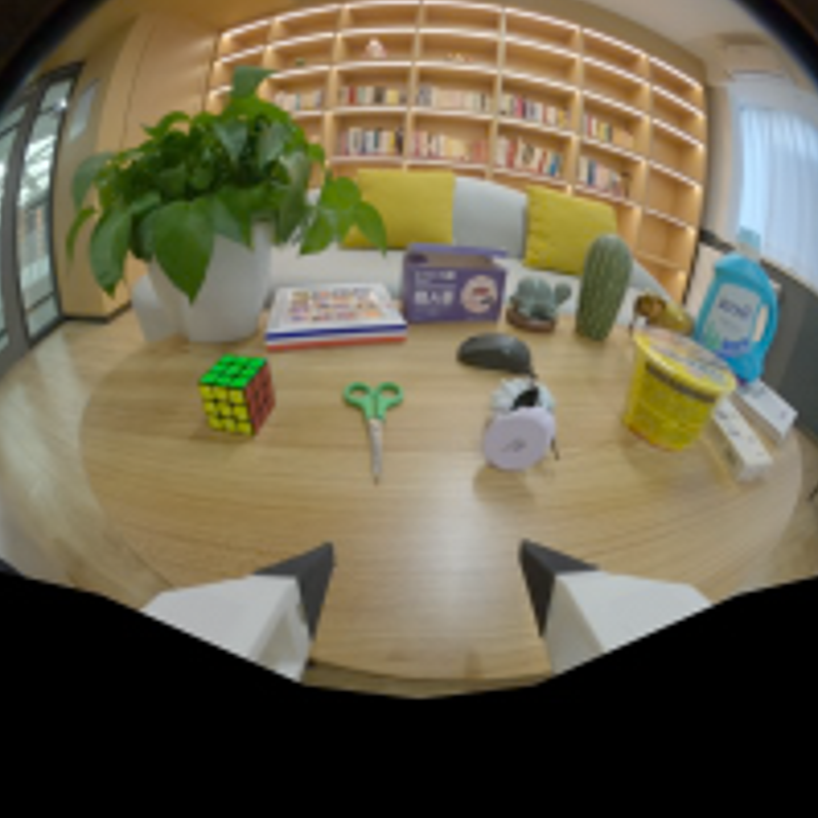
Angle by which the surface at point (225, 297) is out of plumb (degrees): 20
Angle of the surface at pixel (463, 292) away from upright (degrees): 0
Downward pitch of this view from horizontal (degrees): 37
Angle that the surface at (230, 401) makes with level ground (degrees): 87
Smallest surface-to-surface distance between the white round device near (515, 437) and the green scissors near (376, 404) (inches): 3.3
